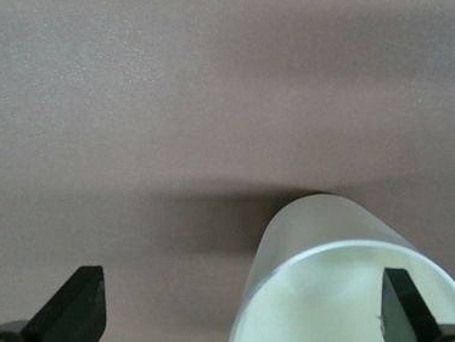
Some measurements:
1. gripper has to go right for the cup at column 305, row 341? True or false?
true
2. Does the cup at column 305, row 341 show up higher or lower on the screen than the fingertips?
lower
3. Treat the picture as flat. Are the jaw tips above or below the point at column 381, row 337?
above
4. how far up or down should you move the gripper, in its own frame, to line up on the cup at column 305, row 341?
3.5 centimetres down
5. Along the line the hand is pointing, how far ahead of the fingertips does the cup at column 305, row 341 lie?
approximately 2.8 centimetres
